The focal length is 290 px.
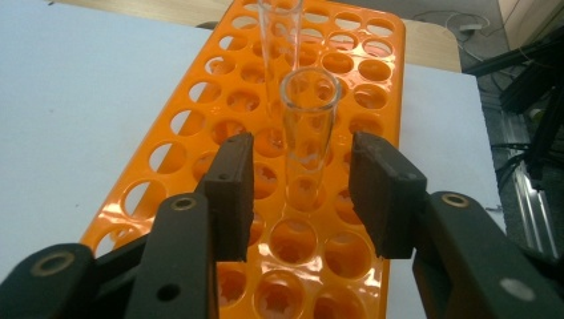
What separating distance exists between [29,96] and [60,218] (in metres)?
0.114

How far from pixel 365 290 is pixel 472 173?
0.140m

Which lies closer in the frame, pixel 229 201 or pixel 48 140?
pixel 229 201

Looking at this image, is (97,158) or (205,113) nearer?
(205,113)

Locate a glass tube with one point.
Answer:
(306, 120)

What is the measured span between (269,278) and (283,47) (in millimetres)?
89

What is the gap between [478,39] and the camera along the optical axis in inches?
55.92

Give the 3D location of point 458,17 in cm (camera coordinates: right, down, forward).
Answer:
(93.4, -74.9, 151.7)

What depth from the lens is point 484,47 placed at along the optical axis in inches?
54.64

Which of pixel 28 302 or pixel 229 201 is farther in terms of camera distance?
pixel 229 201

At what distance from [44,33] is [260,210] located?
10.81 inches

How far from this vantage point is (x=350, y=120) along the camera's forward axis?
0.504 feet

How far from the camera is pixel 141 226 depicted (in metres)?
0.120

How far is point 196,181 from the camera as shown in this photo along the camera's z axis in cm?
13.3

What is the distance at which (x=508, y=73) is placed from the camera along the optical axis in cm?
126.5

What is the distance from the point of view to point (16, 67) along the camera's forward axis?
23.3 cm

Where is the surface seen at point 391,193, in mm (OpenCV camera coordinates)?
(28, 9, 74)

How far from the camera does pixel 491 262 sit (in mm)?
53
